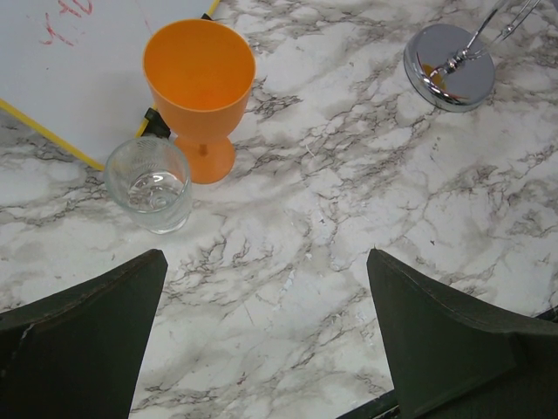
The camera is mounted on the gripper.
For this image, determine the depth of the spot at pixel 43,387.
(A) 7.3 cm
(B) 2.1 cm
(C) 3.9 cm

A

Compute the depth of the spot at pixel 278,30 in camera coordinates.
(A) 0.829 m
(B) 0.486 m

B

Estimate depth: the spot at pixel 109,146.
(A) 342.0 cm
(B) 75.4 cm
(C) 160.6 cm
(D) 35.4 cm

D

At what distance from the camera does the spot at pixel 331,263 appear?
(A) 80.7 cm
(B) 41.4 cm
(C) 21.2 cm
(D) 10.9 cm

B

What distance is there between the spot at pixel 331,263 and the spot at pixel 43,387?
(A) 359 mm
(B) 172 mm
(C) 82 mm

A

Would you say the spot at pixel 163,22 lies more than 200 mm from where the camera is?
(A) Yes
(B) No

A

